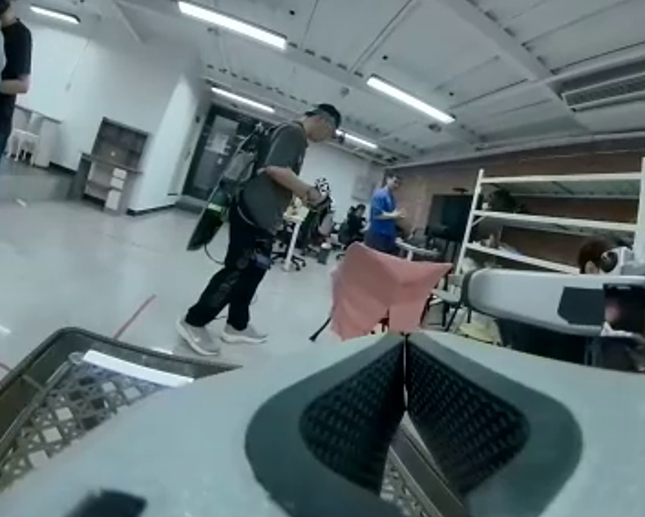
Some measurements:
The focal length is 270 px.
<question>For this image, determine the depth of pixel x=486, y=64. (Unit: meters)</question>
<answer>About 2.06m</answer>
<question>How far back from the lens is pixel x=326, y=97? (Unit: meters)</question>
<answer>About 4.60m</answer>
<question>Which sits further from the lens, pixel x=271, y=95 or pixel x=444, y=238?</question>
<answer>Pixel x=271, y=95</answer>
